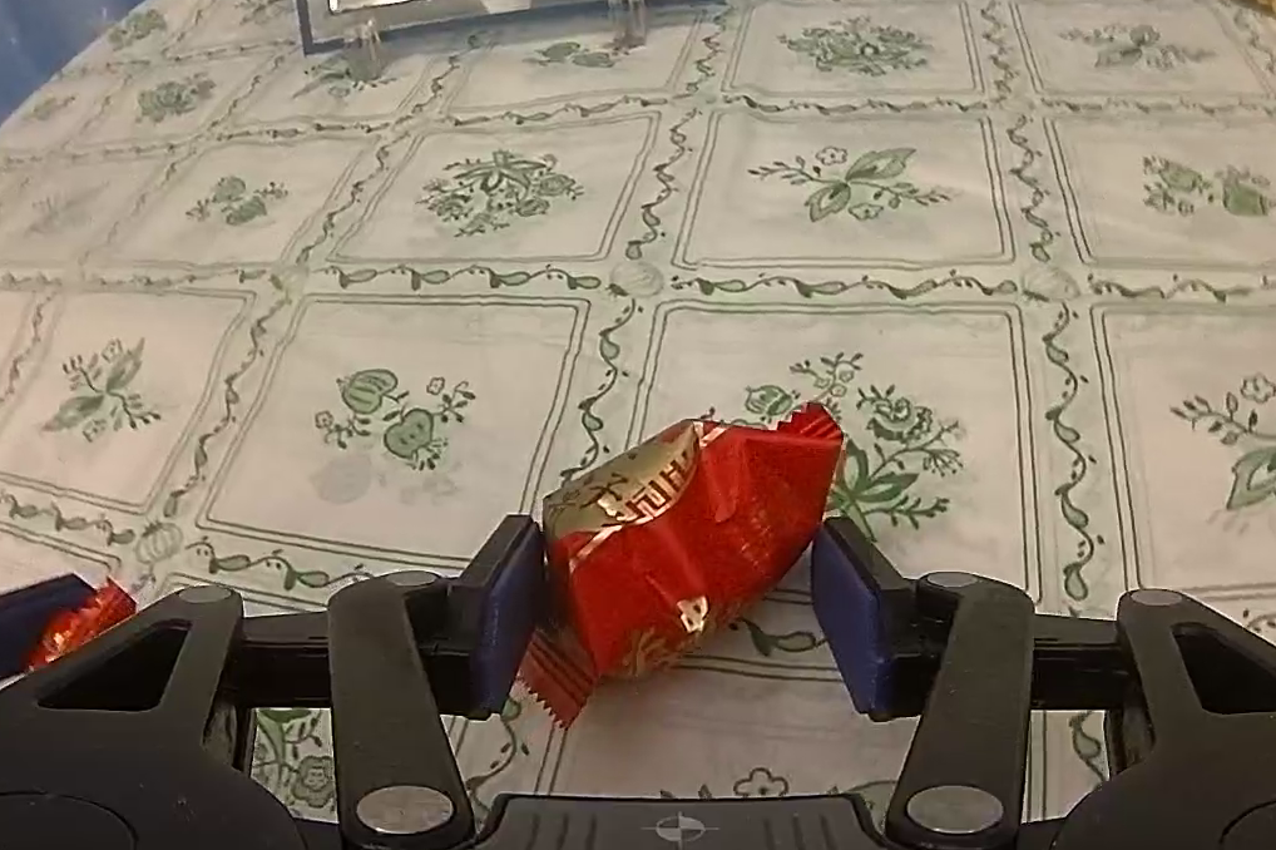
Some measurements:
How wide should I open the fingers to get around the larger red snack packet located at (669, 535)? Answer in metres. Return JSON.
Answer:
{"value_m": 0.029}
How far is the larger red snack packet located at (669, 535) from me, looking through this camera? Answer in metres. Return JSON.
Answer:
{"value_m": 0.130}
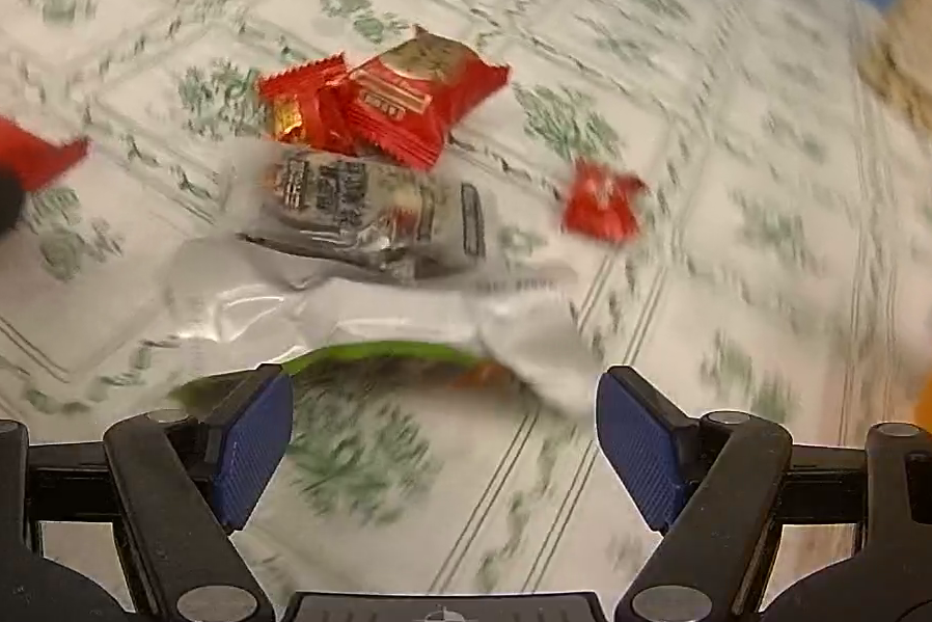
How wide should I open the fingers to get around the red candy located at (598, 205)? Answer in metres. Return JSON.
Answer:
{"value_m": 0.023}
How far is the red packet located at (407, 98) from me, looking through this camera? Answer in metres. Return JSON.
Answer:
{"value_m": 0.257}
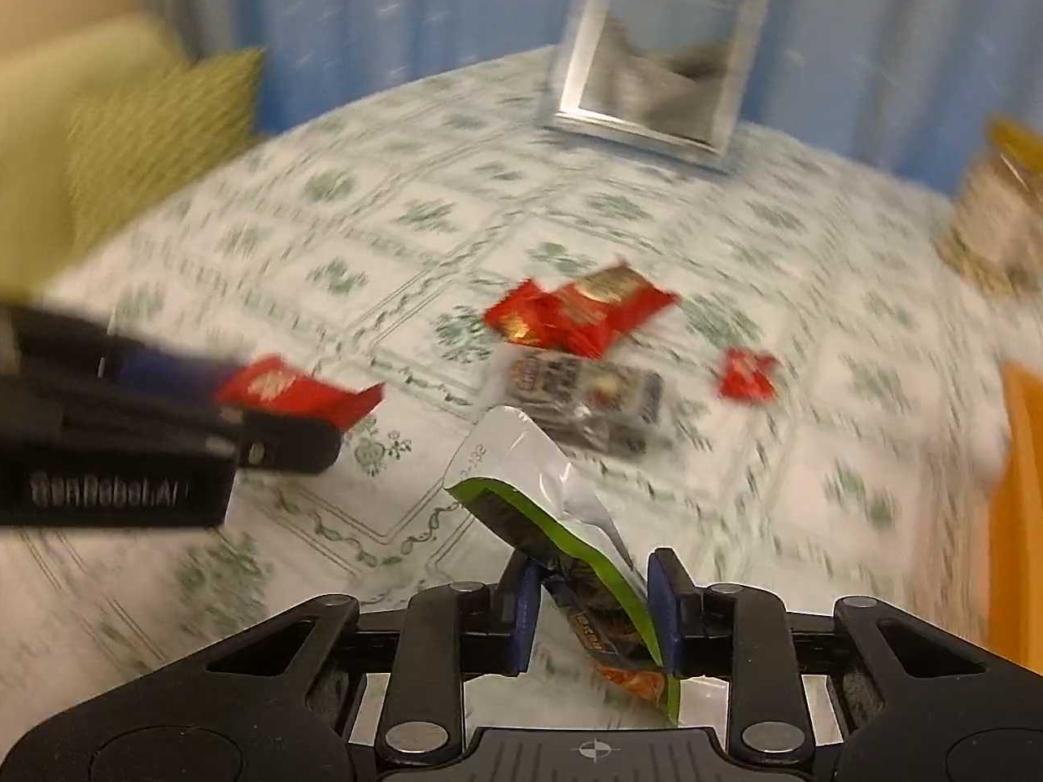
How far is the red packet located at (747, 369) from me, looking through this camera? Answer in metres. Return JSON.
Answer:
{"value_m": 0.283}
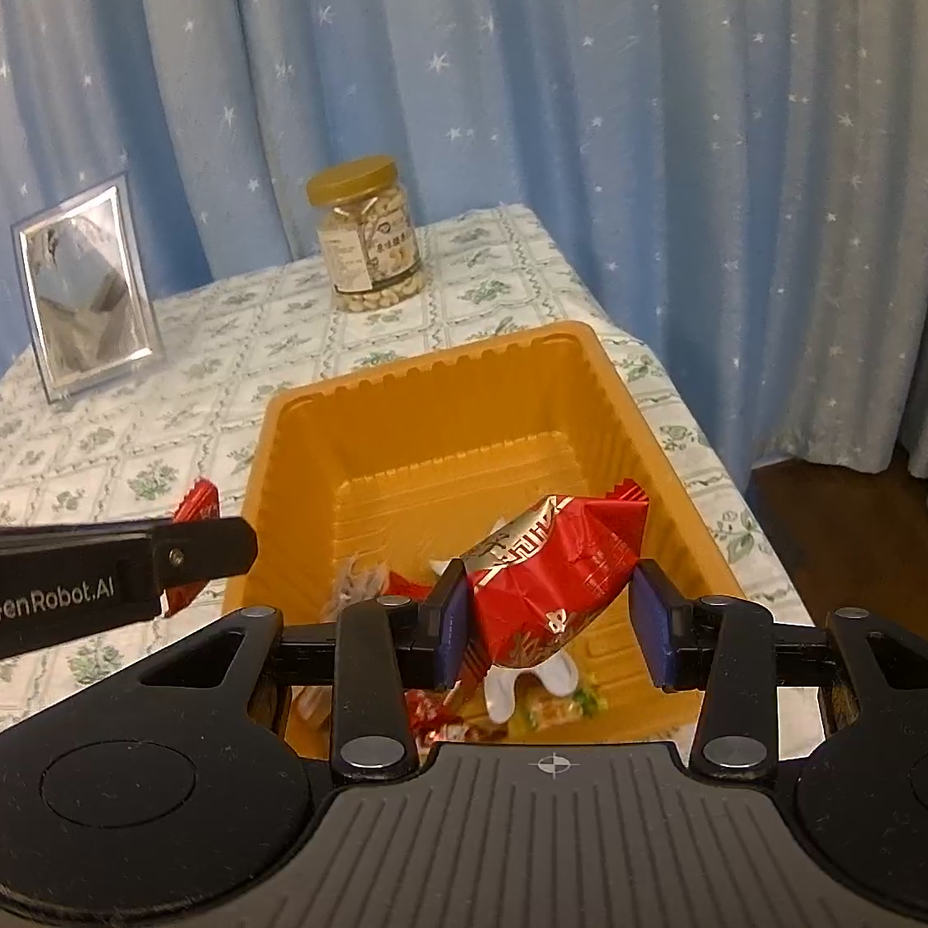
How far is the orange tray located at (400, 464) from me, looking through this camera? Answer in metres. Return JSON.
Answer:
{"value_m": 0.398}
